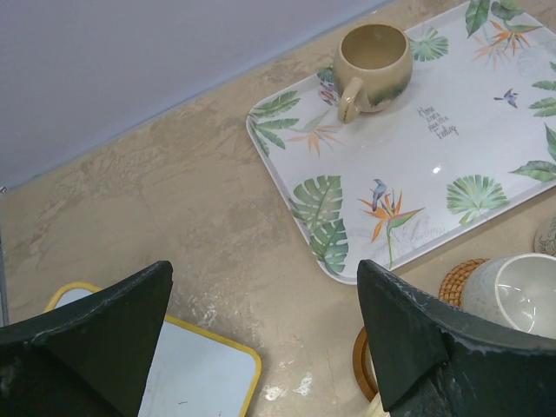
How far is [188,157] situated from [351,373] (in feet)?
1.204

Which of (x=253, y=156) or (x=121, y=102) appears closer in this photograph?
(x=253, y=156)

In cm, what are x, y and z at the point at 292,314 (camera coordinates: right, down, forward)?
(1.2, 12.0, 39.5)

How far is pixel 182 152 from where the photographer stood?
516mm

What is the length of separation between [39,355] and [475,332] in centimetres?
9.0

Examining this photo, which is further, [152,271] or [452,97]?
[452,97]

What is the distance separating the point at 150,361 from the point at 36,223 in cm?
50.5

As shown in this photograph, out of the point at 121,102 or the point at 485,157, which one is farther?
the point at 121,102

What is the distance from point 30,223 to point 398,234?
0.533 m

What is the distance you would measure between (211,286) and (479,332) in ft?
1.255

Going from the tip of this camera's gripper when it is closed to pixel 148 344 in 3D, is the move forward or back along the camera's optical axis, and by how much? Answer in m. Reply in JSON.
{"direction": "back", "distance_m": 0.027}

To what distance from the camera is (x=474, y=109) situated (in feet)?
1.496

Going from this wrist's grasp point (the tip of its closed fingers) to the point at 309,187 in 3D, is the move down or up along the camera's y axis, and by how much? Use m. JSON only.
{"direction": "up", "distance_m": 0.057}

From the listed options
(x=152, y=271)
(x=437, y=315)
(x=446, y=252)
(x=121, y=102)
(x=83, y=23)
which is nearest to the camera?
(x=437, y=315)

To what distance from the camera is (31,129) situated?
504mm

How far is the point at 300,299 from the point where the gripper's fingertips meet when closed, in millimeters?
266

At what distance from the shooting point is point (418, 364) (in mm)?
85

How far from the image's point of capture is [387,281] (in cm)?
11.3

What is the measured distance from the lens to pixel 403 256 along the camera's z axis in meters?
0.396

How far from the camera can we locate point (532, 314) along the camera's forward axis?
34.4cm

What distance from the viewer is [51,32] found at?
0.416 meters

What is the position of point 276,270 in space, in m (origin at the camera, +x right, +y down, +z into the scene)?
(-0.007, 0.073, 0.419)

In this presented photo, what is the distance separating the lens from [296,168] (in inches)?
18.38

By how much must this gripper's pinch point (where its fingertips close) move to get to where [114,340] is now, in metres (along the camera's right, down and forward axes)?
(-0.040, 0.012, -0.052)

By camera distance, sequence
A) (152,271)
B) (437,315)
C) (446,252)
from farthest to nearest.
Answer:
(446,252), (152,271), (437,315)

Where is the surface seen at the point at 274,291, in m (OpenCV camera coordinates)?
(-0.009, 0.097, 0.409)

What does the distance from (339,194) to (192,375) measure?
0.269m
